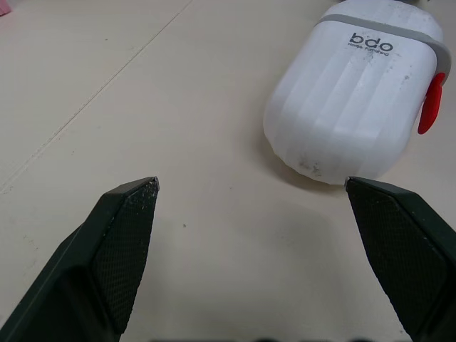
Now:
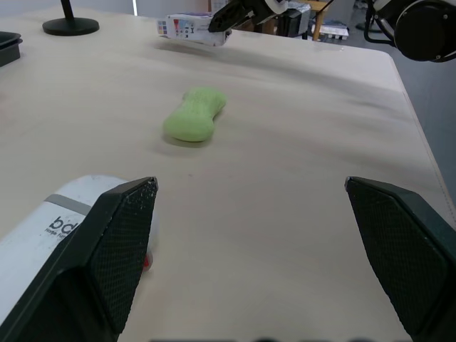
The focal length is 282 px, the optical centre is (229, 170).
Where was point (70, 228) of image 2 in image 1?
[375, 43]
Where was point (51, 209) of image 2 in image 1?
[340, 26]
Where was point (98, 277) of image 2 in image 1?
on the gripper
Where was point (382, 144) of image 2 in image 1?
out of view
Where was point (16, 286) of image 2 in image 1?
[352, 90]
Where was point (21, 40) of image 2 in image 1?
out of view
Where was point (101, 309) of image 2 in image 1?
on the gripper
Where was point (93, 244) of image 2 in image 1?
on the gripper
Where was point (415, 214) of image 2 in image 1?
on the gripper
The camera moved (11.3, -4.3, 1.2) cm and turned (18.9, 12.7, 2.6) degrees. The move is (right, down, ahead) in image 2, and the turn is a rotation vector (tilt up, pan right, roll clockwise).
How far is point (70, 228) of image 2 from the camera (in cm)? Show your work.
In image 1: (375, 43)
Lens distortion: small
Without the rotation = (375, 43) rotated by (-18.9, -12.7, -2.6) degrees = (291, 145)
Parallax in x = 291 - 70 = 221 px
Pixels from centre = 291 - 229 = 62 px
Depth = (focal length * move right - pixels from centre * move ahead) / parallax = (282 * 11.3 - 62 * 1.2) / 221 = (3186.6 - 74.4) / 221 = 3112.2 / 221 = 14.1 cm
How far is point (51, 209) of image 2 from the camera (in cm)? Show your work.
In image 1: (340, 26)
Lens distortion: small
Without the rotation = (340, 26) rotated by (-18.9, -12.7, -2.6) degrees = (261, 132)
Parallax in x = 261 - 51 = 210 px
Pixels from centre = 261 - 229 = 32 px
Depth = (focal length * move right - pixels from centre * move ahead) / parallax = (282 * 11.3 - 32 * 1.2) / 210 = (3186.6 - 38.4) / 210 = 3148.2 / 210 = 15.0 cm
